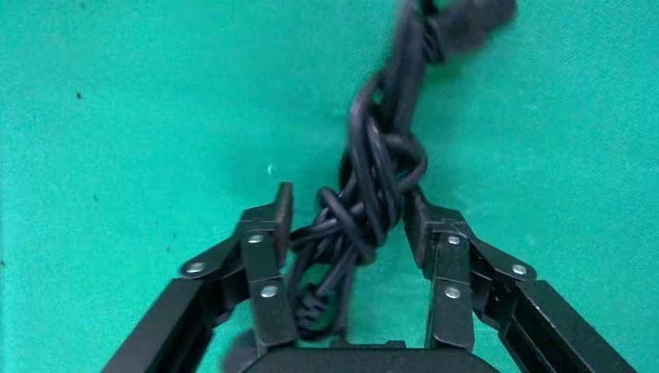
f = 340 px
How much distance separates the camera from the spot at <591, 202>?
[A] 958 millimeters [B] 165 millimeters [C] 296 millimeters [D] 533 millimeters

B

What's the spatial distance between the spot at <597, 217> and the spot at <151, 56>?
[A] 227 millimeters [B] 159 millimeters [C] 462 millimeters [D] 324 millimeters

A

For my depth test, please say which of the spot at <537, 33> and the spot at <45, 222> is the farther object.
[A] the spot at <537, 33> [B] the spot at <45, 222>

B

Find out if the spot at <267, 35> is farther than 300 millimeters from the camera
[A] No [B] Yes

A

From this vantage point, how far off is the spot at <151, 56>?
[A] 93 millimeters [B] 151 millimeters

B

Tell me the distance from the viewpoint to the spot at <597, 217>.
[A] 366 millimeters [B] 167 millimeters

B

